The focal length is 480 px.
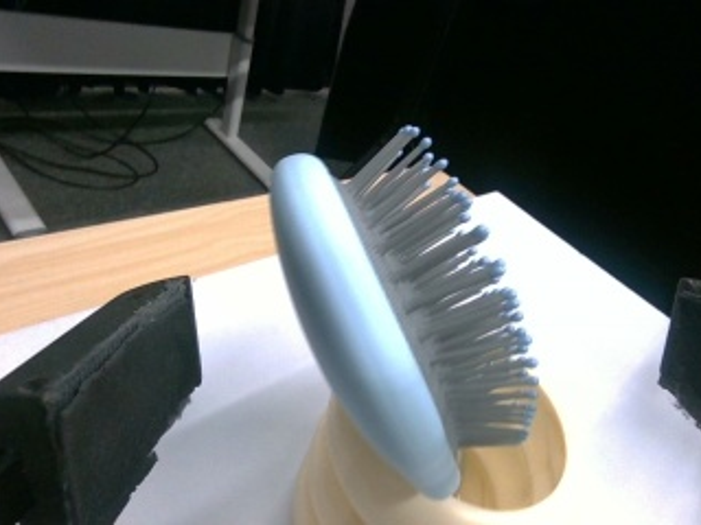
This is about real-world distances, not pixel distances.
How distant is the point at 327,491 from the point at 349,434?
34 millimetres

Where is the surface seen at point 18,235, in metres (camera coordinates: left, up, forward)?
(0.775, 0.064, 1.173)

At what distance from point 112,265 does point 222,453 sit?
0.557 ft

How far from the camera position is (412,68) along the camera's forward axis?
1.378 metres

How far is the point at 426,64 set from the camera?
134.7 centimetres

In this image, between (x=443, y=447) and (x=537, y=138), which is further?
(x=537, y=138)

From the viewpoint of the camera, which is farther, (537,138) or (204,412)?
(537,138)

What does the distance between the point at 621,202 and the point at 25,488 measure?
1248 mm

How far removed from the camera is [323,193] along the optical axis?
8.2cm

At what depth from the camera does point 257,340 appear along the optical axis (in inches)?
11.76

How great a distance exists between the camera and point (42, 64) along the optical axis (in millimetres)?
1315

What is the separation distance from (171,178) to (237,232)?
1.248 metres

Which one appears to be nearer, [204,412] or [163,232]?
[204,412]

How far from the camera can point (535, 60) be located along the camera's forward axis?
1154mm

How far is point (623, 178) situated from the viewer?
1069mm

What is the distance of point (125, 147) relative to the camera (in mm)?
1586

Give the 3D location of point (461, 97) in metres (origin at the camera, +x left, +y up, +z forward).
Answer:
(-0.315, 0.469, 1.325)

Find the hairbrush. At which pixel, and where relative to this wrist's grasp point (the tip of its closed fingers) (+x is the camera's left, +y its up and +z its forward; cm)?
(395,329), offset (1.1, -0.3, -3.6)
